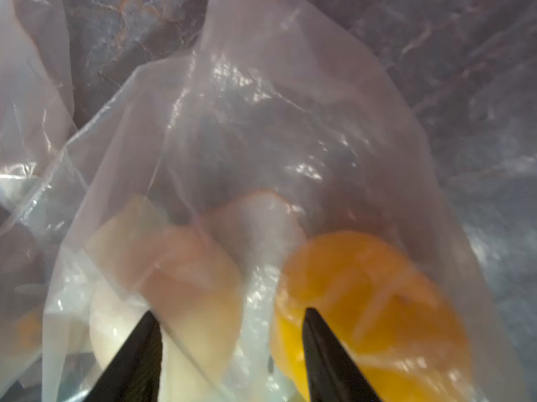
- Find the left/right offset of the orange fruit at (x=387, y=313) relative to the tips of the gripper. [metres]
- right by 0.052 m
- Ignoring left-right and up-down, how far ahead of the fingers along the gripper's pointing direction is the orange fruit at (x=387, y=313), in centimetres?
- approx. 0.7 cm
